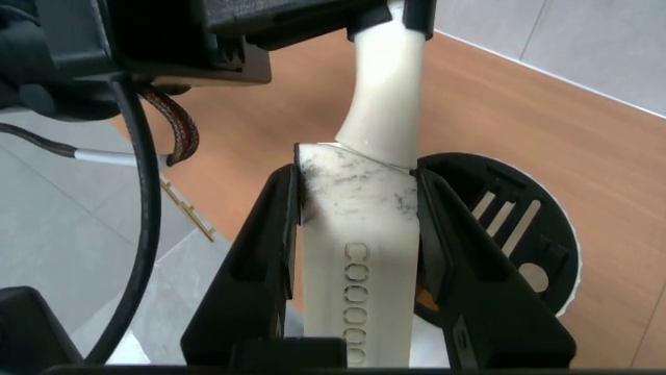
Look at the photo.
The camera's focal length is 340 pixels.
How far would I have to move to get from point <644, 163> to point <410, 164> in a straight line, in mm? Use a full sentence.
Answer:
The actual distance between point <644, 163> and point <410, 164> is close to 594 millimetres.
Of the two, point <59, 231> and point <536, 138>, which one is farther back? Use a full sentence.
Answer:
For point <59, 231> versus point <536, 138>, the deeper object is point <59, 231>.
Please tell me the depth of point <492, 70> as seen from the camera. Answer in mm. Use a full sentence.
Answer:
The range from the camera to point <492, 70> is 675 millimetres.
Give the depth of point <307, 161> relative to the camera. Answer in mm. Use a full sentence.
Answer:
The depth of point <307, 161> is 135 millimetres.
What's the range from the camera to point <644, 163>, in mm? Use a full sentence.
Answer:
The z-distance from the camera to point <644, 163> is 520 millimetres.
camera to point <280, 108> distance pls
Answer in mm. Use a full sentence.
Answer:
The distance between the lens and point <280, 108> is 674 millimetres.
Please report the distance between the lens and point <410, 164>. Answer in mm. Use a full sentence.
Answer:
The camera depth at point <410, 164> is 132 millimetres.
